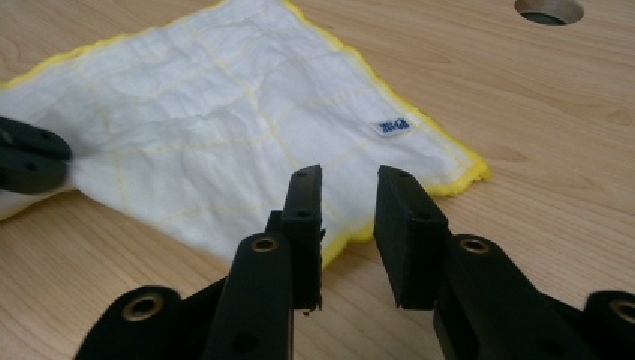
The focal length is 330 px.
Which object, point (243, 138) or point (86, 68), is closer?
point (243, 138)

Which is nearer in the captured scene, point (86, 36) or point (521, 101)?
point (521, 101)

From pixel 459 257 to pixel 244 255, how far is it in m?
0.04

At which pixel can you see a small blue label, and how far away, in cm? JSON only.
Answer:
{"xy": [391, 128], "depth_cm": 19.1}

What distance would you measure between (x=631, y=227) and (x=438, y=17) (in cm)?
19.9

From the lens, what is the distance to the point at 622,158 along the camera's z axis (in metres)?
0.18

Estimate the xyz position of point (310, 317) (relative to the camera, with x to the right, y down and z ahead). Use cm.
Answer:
(-0.3, 6.0, 14.2)

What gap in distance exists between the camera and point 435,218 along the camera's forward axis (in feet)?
0.24

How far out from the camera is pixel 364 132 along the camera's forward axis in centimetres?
18.5

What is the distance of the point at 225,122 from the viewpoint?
0.662ft

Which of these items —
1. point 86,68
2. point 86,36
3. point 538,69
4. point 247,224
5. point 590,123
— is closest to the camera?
point 247,224

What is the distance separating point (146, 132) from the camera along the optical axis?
0.20 meters

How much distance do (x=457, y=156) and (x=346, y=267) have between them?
0.09 m

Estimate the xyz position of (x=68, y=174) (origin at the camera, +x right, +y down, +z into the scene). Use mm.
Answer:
(-128, -3, 166)

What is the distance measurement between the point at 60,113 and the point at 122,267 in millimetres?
134

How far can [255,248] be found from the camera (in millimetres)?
69

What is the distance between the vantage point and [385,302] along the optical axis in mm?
143

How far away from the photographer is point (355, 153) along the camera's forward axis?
0.17 metres
